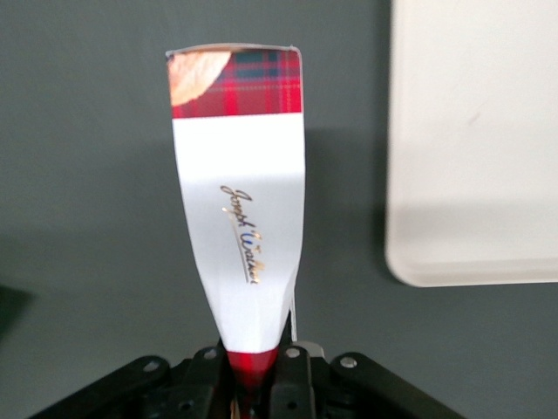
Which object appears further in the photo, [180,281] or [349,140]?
[180,281]

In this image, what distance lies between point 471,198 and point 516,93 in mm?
79

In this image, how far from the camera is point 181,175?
103mm

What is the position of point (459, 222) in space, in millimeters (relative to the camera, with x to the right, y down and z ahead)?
(138, 6, 261)

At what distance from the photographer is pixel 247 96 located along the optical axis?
98 millimetres

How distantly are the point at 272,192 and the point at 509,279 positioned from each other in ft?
0.84

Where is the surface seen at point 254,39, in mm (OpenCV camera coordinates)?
(-19, -121, 233)

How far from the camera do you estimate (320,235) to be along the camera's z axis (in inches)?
10.50

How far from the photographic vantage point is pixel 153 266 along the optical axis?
27.5 centimetres

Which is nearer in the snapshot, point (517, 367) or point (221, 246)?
point (221, 246)

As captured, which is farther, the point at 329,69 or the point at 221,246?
the point at 329,69

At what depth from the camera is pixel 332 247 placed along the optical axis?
0.27 meters

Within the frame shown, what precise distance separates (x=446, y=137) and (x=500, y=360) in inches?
7.98

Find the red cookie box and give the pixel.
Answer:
(240, 209)

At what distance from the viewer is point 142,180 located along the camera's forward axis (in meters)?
0.26

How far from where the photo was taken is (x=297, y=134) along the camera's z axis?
102 mm

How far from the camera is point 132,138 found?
250mm

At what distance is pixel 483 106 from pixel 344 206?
121mm
